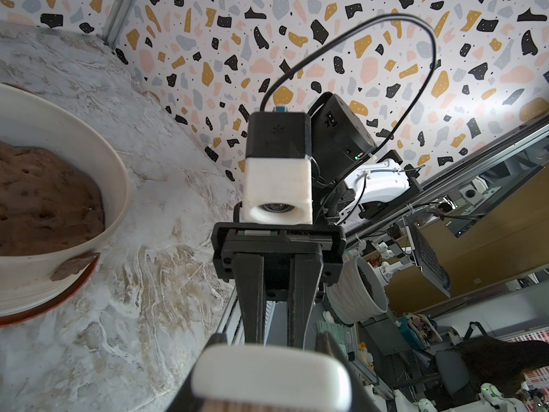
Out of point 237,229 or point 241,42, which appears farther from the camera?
point 241,42

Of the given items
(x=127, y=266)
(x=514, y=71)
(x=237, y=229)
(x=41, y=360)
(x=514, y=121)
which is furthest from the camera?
(x=514, y=121)

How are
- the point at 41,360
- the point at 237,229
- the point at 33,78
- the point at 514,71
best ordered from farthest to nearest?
the point at 514,71 > the point at 33,78 > the point at 41,360 > the point at 237,229

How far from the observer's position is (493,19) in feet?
1.97

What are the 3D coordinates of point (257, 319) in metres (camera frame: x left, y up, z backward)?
(0.010, -0.063, -0.134)

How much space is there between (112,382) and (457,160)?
3.257 feet

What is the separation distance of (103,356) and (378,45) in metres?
0.89

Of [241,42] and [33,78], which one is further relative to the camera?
[241,42]

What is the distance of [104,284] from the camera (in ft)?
1.22

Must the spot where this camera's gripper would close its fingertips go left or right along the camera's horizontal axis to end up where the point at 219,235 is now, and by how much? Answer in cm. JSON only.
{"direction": "left", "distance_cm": 4.0}

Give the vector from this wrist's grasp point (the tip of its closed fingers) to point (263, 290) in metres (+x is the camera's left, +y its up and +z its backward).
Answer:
(0.007, 0.004, -0.049)

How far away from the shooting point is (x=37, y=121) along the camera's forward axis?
0.951ft

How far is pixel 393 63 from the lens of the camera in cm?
67.3

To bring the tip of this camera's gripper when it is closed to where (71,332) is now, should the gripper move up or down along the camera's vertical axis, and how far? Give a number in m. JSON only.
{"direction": "down", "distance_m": 0.110}

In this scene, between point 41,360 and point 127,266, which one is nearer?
point 41,360

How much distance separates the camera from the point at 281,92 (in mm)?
750

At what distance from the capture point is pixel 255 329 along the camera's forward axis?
0.13 metres

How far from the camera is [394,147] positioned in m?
0.76

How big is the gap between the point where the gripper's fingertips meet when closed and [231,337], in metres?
0.46

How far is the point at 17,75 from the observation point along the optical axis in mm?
452

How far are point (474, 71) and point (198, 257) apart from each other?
2.844 feet

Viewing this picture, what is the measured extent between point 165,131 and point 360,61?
1.972ft

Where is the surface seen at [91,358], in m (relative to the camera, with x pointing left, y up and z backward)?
(0.255, -0.198, -0.312)

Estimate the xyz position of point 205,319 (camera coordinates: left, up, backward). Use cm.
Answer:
(14.2, -22.0, -46.9)

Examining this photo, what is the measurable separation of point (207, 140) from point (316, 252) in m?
0.80

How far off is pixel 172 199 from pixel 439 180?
0.79 metres

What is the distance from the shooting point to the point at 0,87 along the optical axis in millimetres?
259
